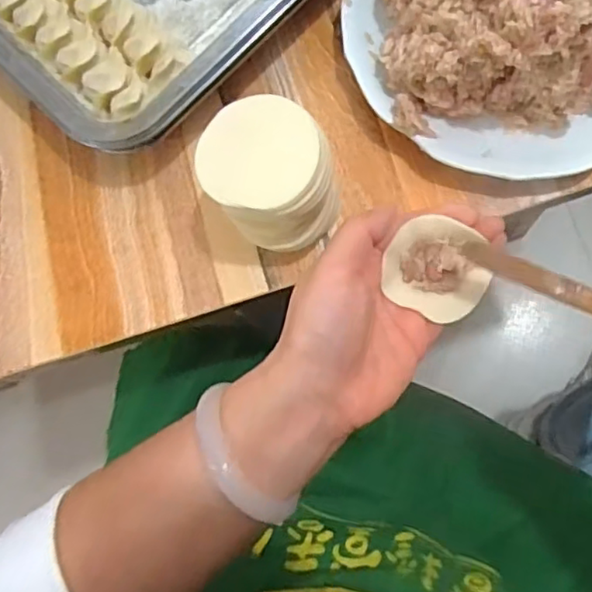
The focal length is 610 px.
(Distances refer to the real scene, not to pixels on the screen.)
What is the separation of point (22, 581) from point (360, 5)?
0.355 m

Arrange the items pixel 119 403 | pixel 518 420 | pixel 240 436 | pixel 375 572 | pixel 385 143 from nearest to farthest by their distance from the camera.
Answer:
1. pixel 240 436
2. pixel 385 143
3. pixel 375 572
4. pixel 119 403
5. pixel 518 420

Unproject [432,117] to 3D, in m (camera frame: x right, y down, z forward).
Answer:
(0.086, -0.112, 0.362)

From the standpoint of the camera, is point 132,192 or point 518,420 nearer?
point 132,192

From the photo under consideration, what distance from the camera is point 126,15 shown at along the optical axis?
1.246 ft

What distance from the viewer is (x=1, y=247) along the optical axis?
16.79 inches

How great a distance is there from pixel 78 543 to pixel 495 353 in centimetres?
82.6

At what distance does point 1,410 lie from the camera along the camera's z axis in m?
1.210

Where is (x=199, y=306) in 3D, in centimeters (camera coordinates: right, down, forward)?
(-5.7, 0.2, 39.4)

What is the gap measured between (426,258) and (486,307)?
2.440 ft

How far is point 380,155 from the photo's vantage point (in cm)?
38.4

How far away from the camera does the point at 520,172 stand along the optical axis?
1.145 ft

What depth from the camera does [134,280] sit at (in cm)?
40.4

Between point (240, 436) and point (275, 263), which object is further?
point (275, 263)

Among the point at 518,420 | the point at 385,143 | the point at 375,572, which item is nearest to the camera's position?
the point at 385,143

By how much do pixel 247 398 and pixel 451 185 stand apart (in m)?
0.182

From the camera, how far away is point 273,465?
0.297 m

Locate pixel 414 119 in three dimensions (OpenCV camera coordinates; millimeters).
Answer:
(72, -107, 351)

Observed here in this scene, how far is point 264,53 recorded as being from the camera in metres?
0.402

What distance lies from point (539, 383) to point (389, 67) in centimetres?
79.1

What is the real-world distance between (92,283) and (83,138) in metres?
0.093

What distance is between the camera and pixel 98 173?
0.420m
